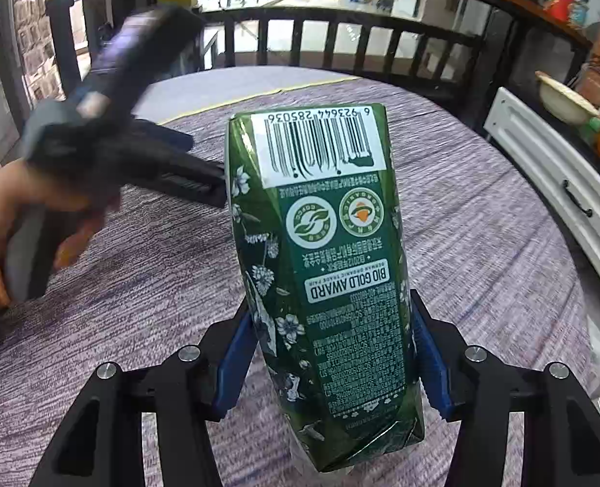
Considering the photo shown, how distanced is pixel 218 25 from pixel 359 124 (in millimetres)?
1229

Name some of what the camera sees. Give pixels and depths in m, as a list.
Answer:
- green drink carton (329,258): 0.085 m

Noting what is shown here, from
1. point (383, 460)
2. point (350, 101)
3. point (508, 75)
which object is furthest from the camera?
point (508, 75)

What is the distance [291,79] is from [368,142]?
48.2cm

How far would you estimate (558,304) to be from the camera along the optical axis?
20.6 centimetres

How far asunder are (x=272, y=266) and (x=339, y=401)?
0.166 ft

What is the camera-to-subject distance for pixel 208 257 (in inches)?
9.40

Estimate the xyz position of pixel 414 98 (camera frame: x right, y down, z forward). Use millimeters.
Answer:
(202, -260, 465)

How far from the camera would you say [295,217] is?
0.082m

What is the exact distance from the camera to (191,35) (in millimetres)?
129

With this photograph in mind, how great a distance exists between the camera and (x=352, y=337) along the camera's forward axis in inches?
3.48

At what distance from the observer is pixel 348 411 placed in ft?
0.298

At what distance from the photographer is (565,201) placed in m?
0.469

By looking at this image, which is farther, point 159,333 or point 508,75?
point 508,75

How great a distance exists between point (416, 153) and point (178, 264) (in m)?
0.302

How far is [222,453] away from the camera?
0.147 m

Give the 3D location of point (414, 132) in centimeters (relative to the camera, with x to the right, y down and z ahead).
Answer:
(16.0, -15.7, 38.1)

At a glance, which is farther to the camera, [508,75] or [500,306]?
[508,75]
